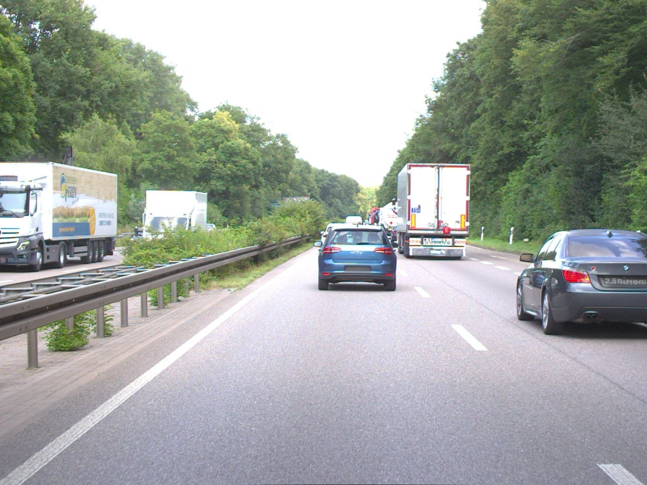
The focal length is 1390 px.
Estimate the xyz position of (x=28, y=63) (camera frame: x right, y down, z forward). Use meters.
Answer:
(-14.18, -8.52, 66.70)

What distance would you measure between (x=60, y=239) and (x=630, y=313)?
1460 inches

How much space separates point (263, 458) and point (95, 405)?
2938 mm

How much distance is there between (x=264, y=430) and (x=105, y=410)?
5.17ft

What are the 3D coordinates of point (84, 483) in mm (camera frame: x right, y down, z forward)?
(-1403, 1407, 8161)

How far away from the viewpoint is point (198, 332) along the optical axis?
18.8 metres

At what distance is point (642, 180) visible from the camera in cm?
5237

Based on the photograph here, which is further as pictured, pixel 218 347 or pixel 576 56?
pixel 576 56

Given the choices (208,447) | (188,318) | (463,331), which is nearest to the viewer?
(208,447)

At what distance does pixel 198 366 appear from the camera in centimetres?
1443

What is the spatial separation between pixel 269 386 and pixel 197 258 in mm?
16006

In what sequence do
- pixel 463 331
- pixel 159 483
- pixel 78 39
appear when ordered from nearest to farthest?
pixel 159 483 < pixel 463 331 < pixel 78 39

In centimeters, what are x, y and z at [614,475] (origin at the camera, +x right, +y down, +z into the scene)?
(178, 141, 846)

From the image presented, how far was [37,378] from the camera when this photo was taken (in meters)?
13.8

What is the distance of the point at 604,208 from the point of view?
66.5 m

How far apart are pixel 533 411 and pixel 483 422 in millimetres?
809

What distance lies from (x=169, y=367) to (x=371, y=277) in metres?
15.1

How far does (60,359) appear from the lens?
15.9 meters

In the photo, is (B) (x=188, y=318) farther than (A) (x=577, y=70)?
No

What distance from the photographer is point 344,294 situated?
93.2ft

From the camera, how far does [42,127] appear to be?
69.2 meters

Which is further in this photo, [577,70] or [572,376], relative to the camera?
[577,70]

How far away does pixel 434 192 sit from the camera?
56305 mm
